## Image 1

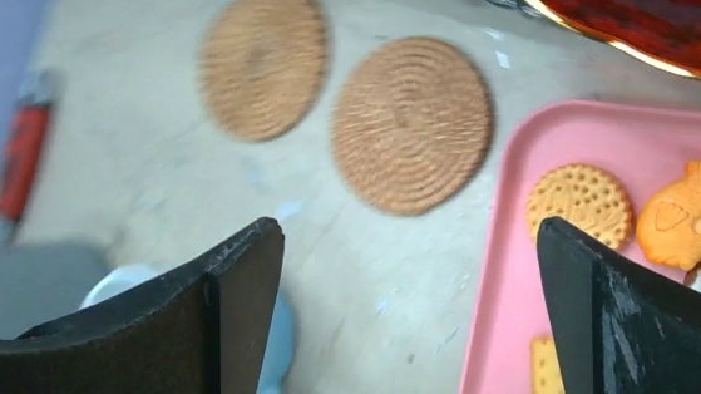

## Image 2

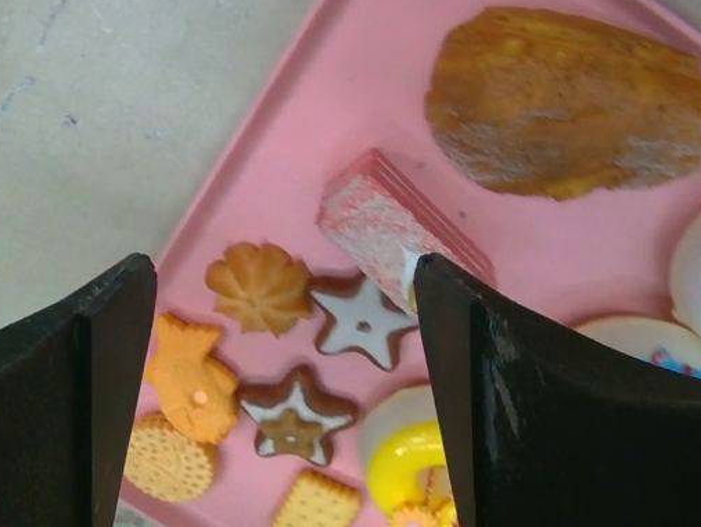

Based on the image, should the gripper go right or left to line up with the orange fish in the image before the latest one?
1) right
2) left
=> 1)
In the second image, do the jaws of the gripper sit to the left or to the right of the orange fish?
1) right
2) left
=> 1)
